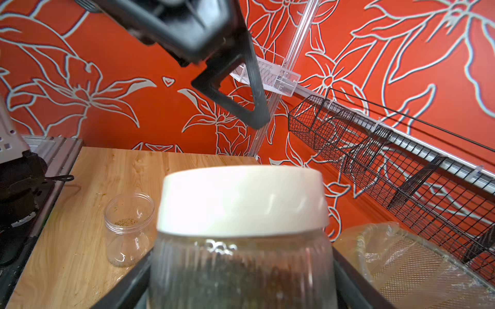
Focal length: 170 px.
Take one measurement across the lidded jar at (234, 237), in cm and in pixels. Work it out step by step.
True span ≈ 6.9 cm
Opposite edges: (157, 237), (326, 237)
Span in the image = 326 − 157 = 169 px
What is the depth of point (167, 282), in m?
0.059
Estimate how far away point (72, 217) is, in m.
0.392
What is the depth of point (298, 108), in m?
0.753
